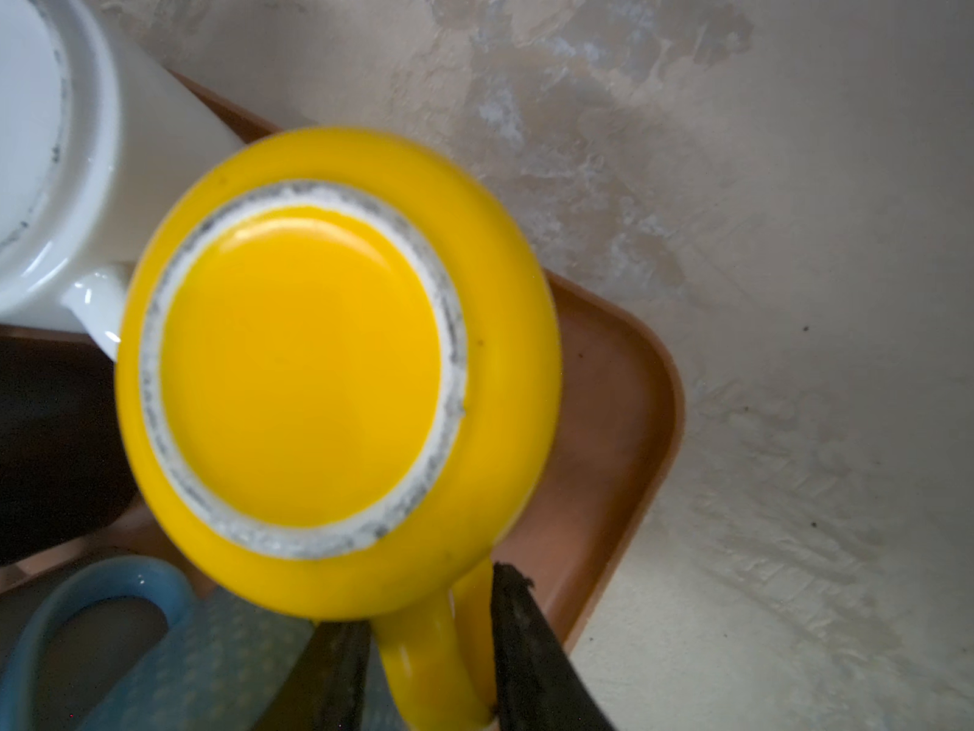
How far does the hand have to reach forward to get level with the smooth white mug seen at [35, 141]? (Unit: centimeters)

Looks like 4.2 centimeters.

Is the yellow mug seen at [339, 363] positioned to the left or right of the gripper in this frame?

left

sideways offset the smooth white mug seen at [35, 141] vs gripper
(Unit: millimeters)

Around 87 millimeters to the left.

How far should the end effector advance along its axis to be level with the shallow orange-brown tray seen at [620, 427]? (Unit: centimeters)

5.7 centimeters more.

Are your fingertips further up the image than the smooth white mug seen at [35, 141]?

No.

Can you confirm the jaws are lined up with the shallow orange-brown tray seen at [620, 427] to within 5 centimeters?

no

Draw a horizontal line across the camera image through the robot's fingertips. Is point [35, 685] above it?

No.

